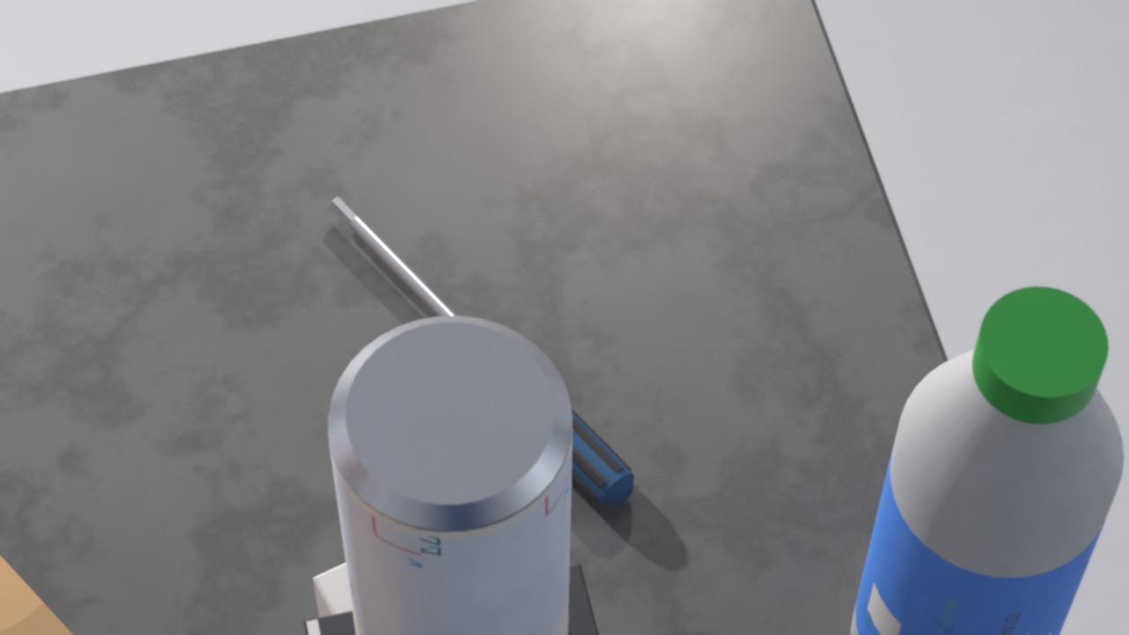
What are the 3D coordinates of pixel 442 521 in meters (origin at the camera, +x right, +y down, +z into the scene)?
(-0.026, 0.043, 0.573)

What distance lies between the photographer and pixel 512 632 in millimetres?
628

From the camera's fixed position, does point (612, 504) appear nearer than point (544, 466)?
No

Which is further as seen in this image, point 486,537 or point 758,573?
point 758,573

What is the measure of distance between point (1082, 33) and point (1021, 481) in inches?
53.08

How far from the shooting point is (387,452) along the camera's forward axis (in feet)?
1.90

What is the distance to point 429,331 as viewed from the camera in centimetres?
59.4

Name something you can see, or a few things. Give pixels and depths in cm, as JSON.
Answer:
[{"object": "can", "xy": [454, 481], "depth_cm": 57.5}]

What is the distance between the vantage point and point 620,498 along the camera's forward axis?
791 mm

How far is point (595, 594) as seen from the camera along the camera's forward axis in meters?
0.78

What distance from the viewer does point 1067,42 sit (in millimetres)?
1944

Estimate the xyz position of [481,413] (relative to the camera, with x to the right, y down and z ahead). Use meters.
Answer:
(-0.018, 0.021, 0.584)

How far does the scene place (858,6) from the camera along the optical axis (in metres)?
1.96

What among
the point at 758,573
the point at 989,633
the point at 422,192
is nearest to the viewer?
the point at 989,633

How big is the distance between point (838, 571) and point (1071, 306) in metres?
0.17

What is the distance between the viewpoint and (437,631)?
2.030ft

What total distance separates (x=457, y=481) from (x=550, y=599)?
67mm

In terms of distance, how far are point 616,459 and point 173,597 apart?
134 millimetres
